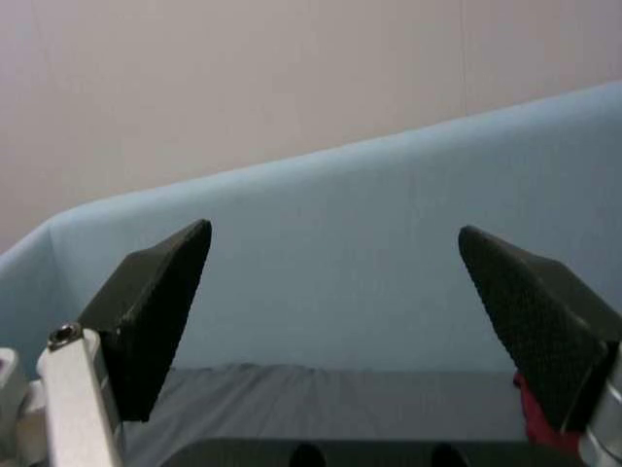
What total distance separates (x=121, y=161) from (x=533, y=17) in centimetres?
72.7

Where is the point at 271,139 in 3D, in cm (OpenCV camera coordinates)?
(-6.3, -12.5, 54.4)

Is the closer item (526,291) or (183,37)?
(526,291)

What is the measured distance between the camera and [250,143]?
1.826 feet

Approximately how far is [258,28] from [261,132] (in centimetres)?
12.6

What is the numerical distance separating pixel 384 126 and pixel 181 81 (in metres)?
0.37

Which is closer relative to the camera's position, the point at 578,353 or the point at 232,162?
the point at 578,353

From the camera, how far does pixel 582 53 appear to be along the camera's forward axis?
423mm

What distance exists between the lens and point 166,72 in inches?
22.77

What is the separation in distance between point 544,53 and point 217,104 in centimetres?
50.5

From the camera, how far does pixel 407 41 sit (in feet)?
1.51

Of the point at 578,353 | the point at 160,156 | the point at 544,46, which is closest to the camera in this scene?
the point at 578,353

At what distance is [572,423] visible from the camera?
78mm

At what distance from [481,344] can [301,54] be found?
1.515ft

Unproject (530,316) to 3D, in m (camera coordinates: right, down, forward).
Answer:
(0.063, 0.017, 0.089)

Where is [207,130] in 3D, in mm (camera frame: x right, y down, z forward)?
(-185, -145, 576)

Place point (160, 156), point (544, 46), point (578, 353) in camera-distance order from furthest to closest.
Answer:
point (160, 156) → point (544, 46) → point (578, 353)

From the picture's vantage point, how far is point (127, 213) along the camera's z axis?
49.8cm

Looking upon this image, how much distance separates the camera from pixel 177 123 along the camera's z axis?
591 mm

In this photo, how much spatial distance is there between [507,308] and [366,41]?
0.45 meters

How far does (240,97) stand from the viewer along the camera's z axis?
54.9 cm

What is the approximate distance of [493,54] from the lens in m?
0.43
